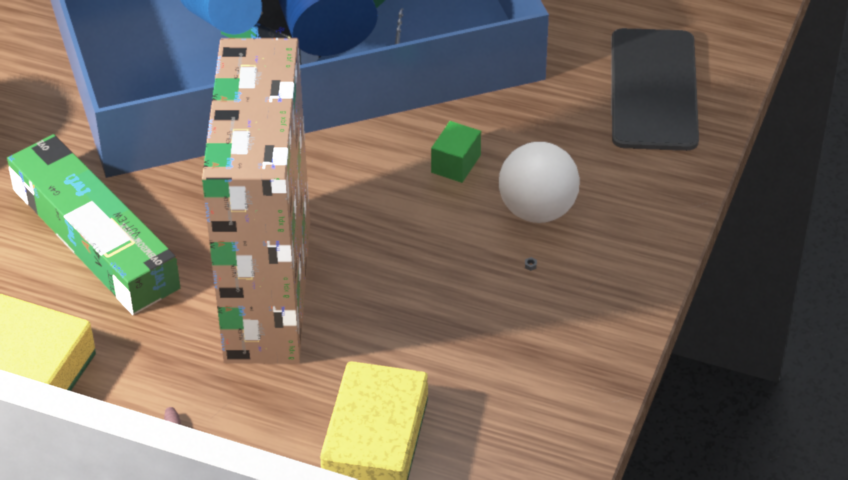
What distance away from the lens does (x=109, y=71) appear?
1.816 m

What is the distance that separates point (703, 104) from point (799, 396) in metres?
0.960

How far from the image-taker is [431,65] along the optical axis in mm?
1753

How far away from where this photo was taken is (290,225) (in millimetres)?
1481

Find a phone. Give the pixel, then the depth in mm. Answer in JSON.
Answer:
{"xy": [654, 89], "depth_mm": 1787}

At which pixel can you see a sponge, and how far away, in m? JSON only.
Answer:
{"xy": [376, 422], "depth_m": 1.495}

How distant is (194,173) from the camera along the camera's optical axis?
172.8cm

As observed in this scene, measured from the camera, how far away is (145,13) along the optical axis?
1873 mm

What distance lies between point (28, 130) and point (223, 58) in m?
0.313

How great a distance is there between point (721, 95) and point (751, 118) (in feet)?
0.125

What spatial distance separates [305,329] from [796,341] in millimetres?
1268

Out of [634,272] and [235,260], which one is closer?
[235,260]

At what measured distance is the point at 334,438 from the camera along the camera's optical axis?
4.871 ft

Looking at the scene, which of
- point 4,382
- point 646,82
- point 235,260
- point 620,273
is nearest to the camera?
point 4,382

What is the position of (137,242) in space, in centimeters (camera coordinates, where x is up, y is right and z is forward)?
(-0.2, -22.9, 161.6)

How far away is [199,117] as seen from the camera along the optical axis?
5.612 feet

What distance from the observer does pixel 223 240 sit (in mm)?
1479

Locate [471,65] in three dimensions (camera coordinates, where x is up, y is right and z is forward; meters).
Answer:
(0.153, 0.042, 1.768)

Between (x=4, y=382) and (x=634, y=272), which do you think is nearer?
(x=4, y=382)
